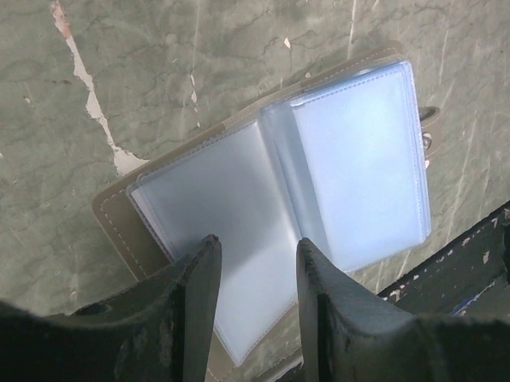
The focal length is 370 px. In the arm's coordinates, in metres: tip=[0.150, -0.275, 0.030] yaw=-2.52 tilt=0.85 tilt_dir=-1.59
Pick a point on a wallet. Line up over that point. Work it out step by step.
Wallet: pixel (305, 169)
Spot straight below the gripper: (231, 227)
Error right in the image ~ 0.032 m
Error up in the image ~ 0.026 m
Image right, in the arm's axes = (cos(yaw), sin(yaw)) = (cos(-2.52), sin(-2.52)) = (-0.813, -0.582)
Image up, in the arm's axes = (-sin(yaw), cos(yaw)) = (0.582, -0.813)
Move = error right * image right + error up * image up = 0.032 * (-0.813, -0.582) + 0.026 * (0.582, -0.813) = (-0.011, -0.040) m
Goal = tip + move = (0.150, -0.275) + (-0.011, -0.040) = (0.139, -0.315) m
Length of the move = sqrt((-0.011)**2 + (-0.040)**2) = 0.041 m
Lined up to begin with (within 0.02 m)? 0.041 >= 0.02, so no
